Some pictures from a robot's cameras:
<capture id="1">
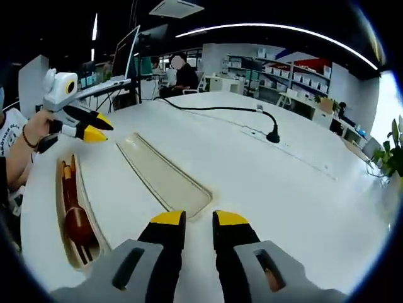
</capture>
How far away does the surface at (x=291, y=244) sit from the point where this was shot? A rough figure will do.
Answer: roughly 0.10 metres
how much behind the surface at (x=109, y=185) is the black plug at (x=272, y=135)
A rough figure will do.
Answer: roughly 0.13 metres
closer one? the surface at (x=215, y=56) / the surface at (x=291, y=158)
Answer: the surface at (x=291, y=158)
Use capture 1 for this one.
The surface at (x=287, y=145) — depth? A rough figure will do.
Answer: roughly 0.29 metres
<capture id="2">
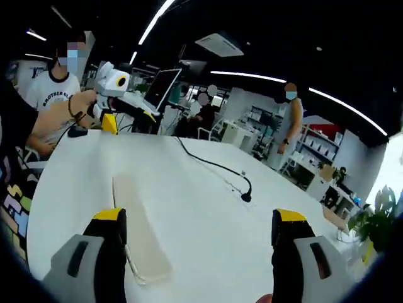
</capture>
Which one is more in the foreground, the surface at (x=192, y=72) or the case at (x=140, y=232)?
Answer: the case at (x=140, y=232)
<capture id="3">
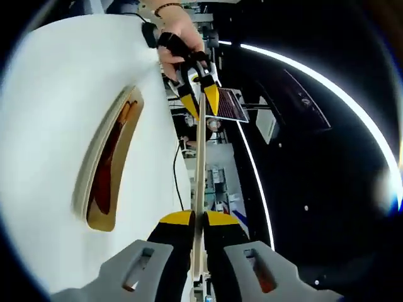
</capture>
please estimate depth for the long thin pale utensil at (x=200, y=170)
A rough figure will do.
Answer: roughly 0.13 metres
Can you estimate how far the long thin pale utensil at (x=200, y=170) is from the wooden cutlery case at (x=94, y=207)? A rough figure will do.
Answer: roughly 0.13 metres
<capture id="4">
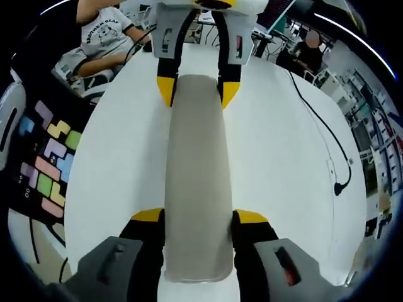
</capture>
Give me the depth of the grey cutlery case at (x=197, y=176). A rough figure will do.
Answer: roughly 0.10 metres
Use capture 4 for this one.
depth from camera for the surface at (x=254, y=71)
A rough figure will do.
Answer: roughly 0.33 metres
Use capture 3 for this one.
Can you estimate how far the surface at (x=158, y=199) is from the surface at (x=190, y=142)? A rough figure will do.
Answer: roughly 1.94 metres
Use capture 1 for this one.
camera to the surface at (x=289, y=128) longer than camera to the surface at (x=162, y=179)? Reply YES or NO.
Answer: YES
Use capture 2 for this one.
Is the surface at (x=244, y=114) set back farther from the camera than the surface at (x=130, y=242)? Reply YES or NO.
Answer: YES
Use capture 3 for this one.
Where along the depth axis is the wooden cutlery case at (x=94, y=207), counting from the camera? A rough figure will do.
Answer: roughly 0.11 metres
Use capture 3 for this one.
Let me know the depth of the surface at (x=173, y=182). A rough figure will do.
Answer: roughly 0.55 metres
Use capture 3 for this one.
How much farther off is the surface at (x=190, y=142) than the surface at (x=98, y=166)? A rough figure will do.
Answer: roughly 2.14 metres
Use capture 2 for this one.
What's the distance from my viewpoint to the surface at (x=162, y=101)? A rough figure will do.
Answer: roughly 0.58 metres
